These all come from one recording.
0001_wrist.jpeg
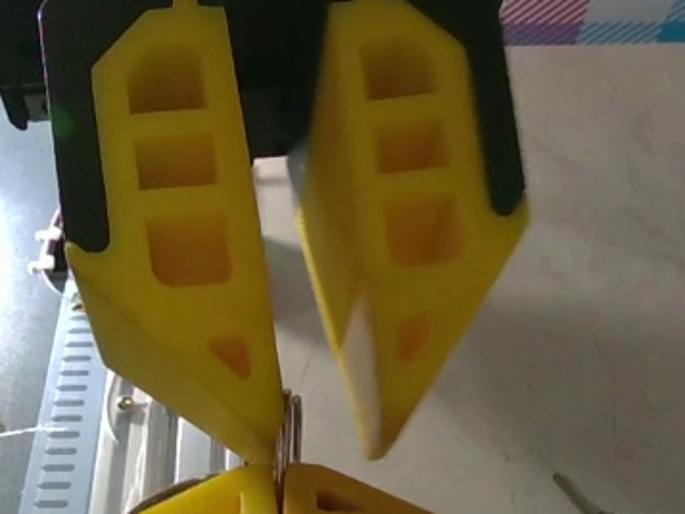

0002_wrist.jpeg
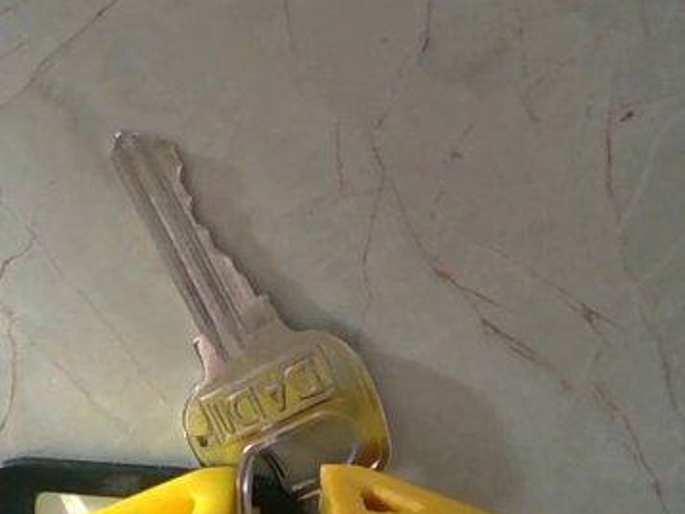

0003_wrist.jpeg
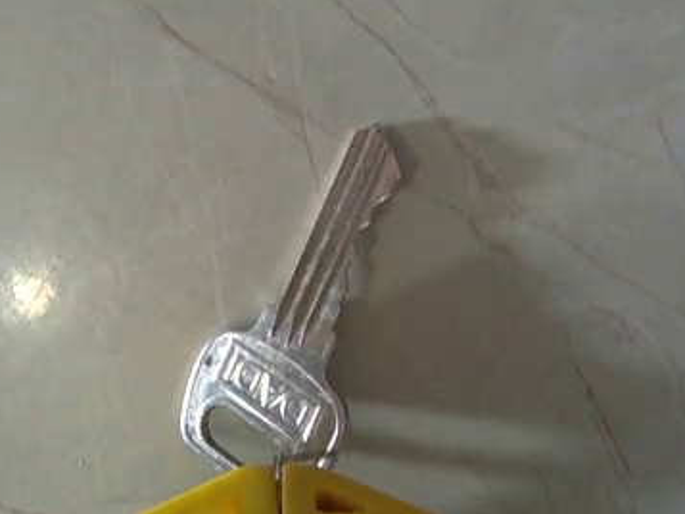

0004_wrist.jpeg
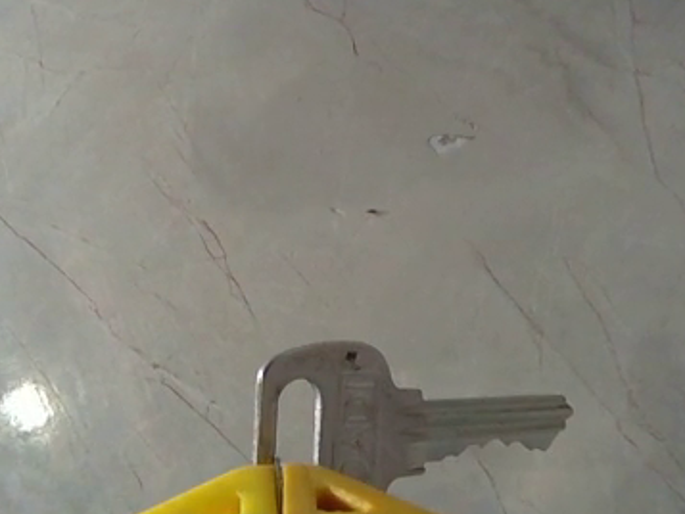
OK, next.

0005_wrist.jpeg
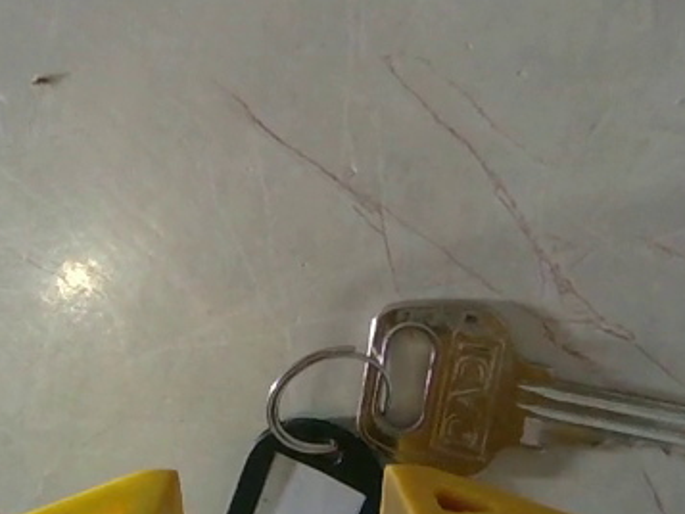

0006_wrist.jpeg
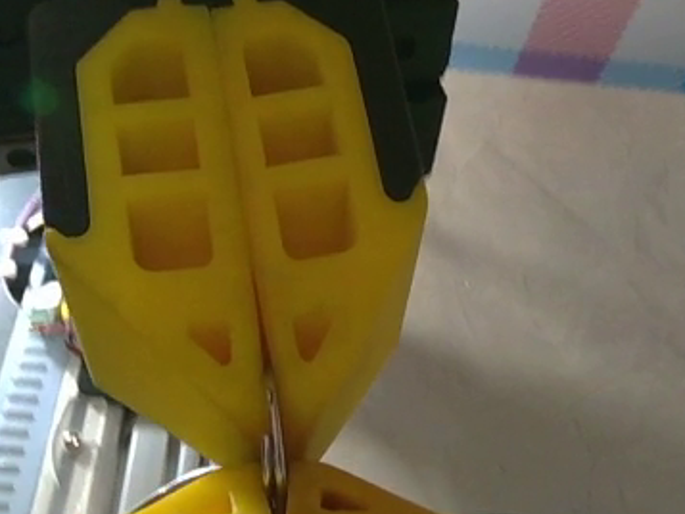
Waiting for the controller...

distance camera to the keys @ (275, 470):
88 millimeters.
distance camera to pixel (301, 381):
91 millimeters.
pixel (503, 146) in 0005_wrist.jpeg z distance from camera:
101 millimeters.
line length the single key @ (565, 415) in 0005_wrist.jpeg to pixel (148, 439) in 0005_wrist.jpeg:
63 millimeters.
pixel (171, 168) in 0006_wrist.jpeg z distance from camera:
102 millimeters.
